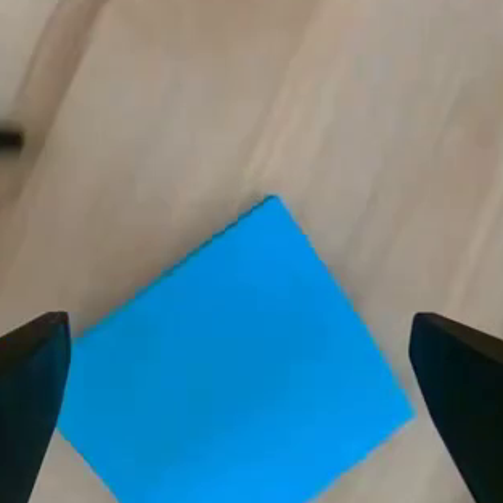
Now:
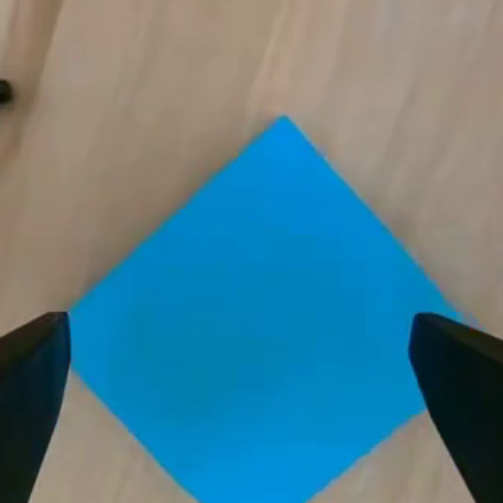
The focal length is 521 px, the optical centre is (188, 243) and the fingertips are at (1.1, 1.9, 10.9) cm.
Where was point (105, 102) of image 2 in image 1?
[112, 157]
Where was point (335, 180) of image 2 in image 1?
[311, 255]
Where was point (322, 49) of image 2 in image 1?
[311, 137]
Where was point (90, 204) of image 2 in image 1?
[86, 255]
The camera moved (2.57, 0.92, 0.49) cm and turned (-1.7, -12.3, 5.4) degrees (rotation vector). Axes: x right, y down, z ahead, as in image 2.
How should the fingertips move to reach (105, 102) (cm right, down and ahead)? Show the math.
Match in image 1: (112, 157)
Lens distortion: small
Corrected for the turn = (112, 157) rotated by (1.7, 12.3, -5.4) degrees = (216, 144)
Disparity in x = 216 - 105 = 111 px
Pixels from centre = 216 - 188 = 28 px
Depth = (focal length · move right - pixels from centre · move ahead) / disparity = (521 · 2.57 - 28 · 0.49) / 111 = (1338.97 - 13.72) / 111 = 1325.25 / 111 = 11.9 cm
Right of the camera = (x - centre x) · depth / focal length = (105 - 188) · 11.9 / 521 = -1.9 cm
Down from the camera = (y - centre y) · depth / focal length = (102 - 243) · 11.9 / 521 = -3.2 cm
From the fingertips = (right, down, depth) - fingertips = (-1.9, -3.2, 11.9) - (1.1, 1.9, 10.9) = (-3.0, -5.1, 1.0) cm
Between the fingers? no
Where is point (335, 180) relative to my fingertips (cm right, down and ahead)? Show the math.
Match in image 1: (311, 255)
Lens distortion: small
Corrected for the turn = (311, 255) rotated by (1.7, 12.3, -5.4) degrees = (437, 222)
Disparity in x = 437 - 335 = 102 px
Pixels from centre = 437 - 188 = 249 px
Depth = (focal length · move right - pixels from centre · move ahead) / disparity = (521 · 2.57 - 249 · 0.49) / 102 = (1338.97 - 122.01) / 102 = 1216.96 / 102 = 11.9 cm
Right of the camera = (x - centre x) · depth / focal length = (335 - 188) · 11.9 / 521 = 3.4 cm
Down from the camera = (y - centre y) · depth / focal length = (180 - 243) · 11.9 / 521 = -1.4 cm
From the fingertips = (right, down, depth) - fingertips = (3.4, -1.4, 11.9) - (1.1, 1.9, 10.9) = (2.3, -3.3, 1.0) cm
Between the fingers? no
